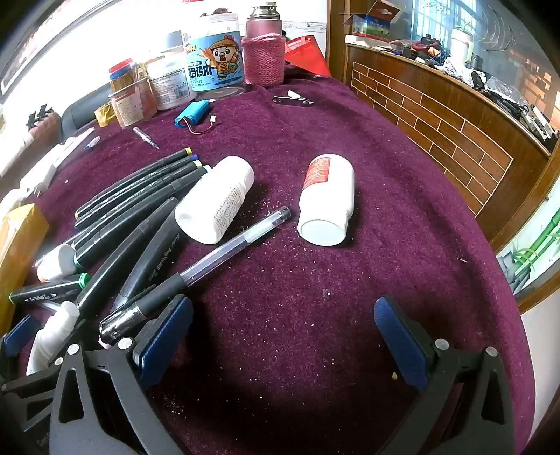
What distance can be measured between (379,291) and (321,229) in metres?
0.05

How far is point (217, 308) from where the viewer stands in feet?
0.37

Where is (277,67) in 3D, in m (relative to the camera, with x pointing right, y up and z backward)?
(-0.007, 0.311, -0.306)

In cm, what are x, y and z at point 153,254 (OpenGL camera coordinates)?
(-8.0, -1.1, -11.8)

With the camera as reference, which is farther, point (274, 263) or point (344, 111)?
point (344, 111)

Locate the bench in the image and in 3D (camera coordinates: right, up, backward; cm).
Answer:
[350,279], at (4.1, -2.5, -12.1)

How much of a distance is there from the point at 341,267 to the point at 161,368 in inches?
4.31

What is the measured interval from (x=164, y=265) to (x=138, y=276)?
0.070 feet

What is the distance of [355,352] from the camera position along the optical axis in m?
0.10

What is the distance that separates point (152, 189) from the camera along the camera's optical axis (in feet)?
0.50

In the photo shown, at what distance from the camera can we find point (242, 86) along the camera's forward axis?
308mm

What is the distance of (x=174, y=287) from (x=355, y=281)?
0.344ft

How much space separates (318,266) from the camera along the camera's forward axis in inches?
4.99

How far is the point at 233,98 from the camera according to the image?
0.30 m

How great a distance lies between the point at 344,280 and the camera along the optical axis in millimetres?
121

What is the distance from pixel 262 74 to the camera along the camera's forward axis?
1.015ft

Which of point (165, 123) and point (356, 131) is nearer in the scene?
point (356, 131)

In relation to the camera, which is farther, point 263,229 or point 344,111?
point 344,111
